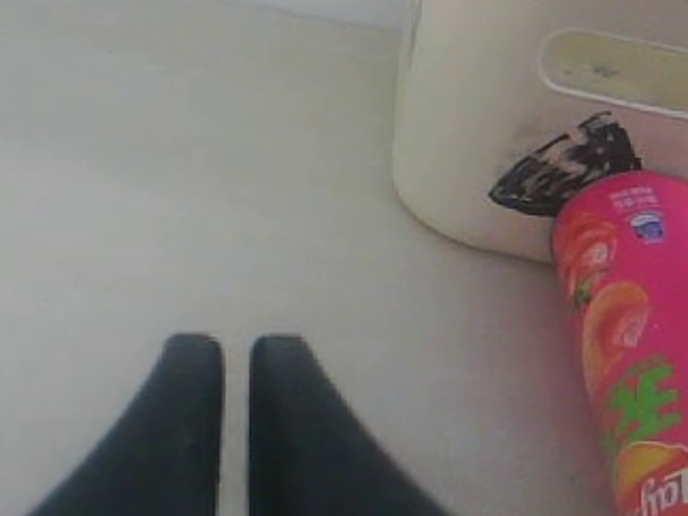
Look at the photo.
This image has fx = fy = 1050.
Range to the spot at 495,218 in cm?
47.1 centimeters
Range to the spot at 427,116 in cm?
46.4 centimeters
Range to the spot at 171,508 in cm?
7.8 centimeters
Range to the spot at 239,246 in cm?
45.1 centimeters
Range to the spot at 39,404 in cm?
35.7 centimeters
